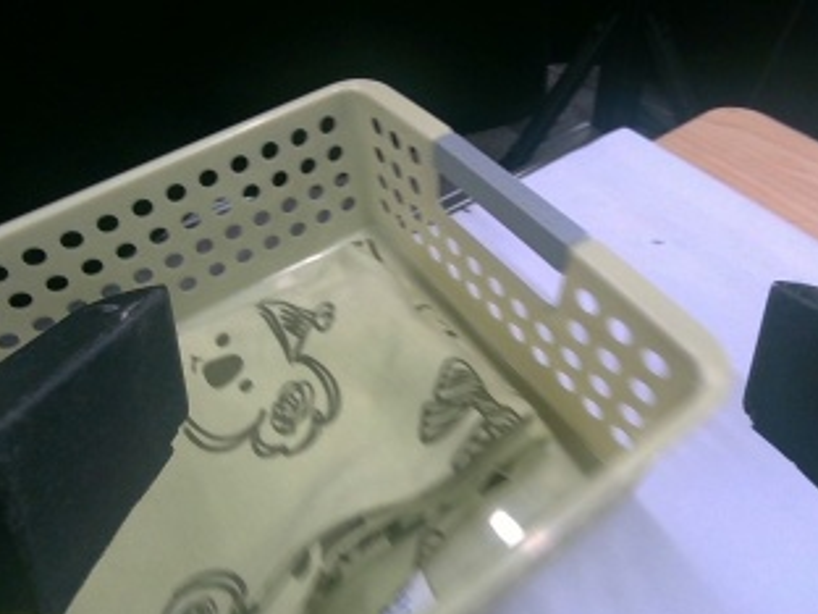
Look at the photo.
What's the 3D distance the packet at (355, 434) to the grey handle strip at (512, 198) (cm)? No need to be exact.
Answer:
roughly 10 cm
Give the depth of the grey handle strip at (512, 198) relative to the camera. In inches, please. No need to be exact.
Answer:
roughly 8 in
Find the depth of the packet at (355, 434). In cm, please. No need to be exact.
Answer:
roughly 20 cm
